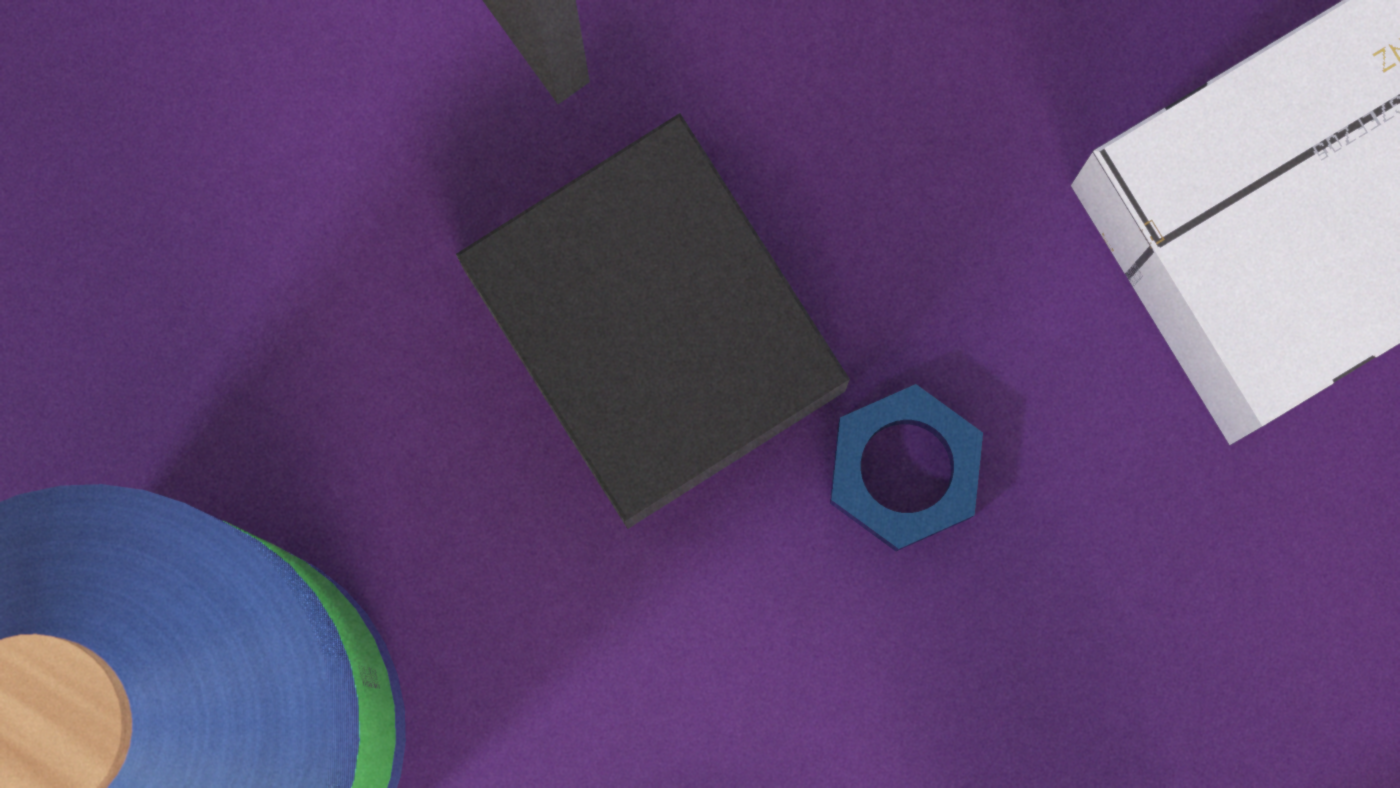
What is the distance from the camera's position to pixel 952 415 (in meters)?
1.148

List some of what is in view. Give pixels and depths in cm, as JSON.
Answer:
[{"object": "box", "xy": [653, 320], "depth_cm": 112.5}]

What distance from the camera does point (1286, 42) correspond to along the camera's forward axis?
1101 mm

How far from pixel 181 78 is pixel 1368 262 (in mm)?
274

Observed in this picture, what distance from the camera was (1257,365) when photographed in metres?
1.096

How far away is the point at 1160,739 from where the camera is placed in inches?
45.68

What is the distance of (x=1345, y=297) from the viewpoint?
109.7cm

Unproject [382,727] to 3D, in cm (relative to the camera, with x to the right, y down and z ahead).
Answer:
(-6.6, 7.0, 107.6)

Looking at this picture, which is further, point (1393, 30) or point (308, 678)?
point (1393, 30)

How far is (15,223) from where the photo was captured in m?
1.169

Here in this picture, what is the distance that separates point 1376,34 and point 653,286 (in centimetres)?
16.6

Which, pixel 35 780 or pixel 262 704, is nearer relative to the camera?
pixel 35 780

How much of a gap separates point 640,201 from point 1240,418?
0.139 m

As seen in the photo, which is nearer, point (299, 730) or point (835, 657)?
point (299, 730)

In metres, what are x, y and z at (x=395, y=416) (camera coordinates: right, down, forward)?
(-0.069, 0.005, 1.165)

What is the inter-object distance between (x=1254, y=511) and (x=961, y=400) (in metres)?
0.071

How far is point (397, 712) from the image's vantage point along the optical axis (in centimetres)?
113.3

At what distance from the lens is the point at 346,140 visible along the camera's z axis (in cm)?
117.0
